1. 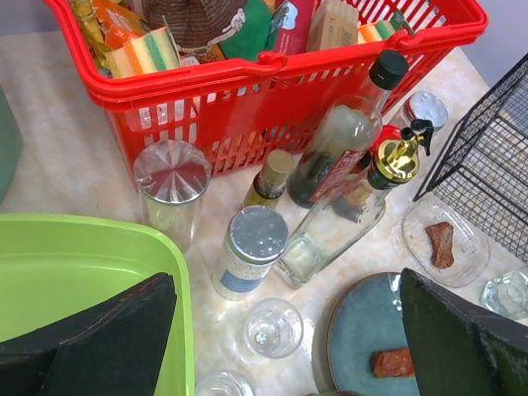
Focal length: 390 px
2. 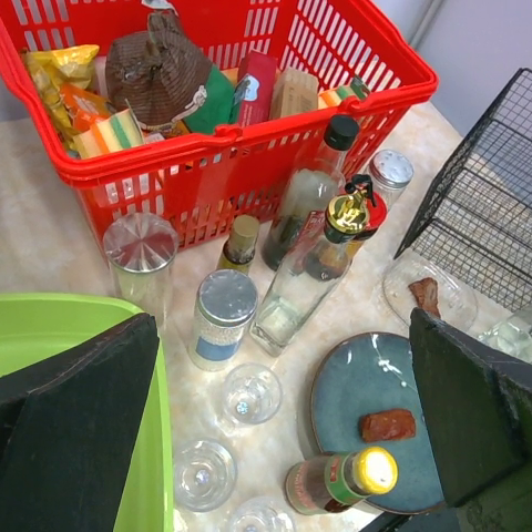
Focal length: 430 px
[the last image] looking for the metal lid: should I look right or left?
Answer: left
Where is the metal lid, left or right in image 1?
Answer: left
